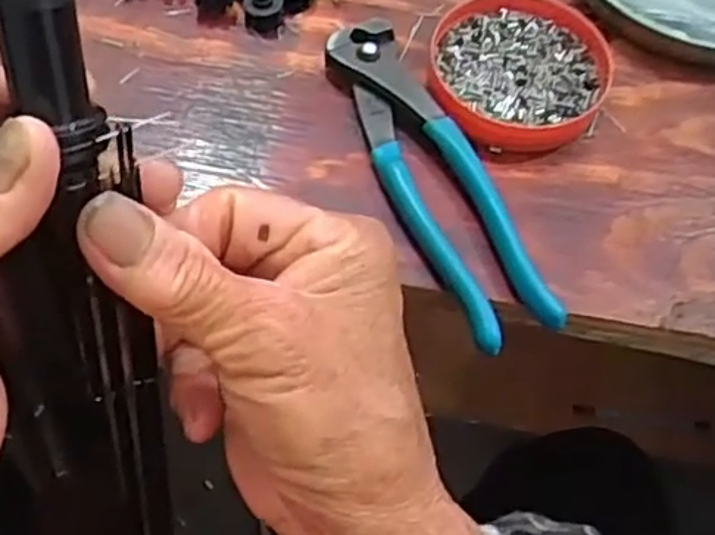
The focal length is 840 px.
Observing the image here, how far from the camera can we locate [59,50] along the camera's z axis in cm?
19.1

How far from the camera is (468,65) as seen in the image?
0.390 m

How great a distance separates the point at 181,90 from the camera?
14.86 inches

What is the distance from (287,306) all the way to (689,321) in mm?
195

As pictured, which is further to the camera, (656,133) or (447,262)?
(656,133)

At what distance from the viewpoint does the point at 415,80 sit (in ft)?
1.245

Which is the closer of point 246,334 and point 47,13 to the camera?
point 47,13

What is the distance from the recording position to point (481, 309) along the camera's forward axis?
318 mm

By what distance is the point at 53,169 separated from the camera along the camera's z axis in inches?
7.47

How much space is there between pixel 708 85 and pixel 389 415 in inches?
10.89

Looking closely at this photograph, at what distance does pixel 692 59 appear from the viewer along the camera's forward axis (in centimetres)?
41.2

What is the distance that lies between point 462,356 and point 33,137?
108.8cm

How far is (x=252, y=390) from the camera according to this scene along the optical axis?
0.213 metres

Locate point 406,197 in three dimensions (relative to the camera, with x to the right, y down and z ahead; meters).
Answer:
(0.020, -0.029, 0.348)

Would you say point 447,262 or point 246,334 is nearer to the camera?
point 246,334

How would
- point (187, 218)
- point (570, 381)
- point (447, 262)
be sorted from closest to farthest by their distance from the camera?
point (187, 218) → point (447, 262) → point (570, 381)

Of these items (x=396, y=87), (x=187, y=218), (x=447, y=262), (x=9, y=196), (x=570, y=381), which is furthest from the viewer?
(x=570, y=381)

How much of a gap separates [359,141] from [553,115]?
0.289 feet

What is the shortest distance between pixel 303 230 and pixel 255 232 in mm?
14

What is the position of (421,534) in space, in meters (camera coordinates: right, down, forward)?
(0.017, 0.071, 0.226)

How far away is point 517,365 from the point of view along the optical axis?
1.199m

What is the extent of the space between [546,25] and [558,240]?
0.115m

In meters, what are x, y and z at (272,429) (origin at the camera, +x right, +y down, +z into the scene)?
(-0.022, 0.041, 0.214)
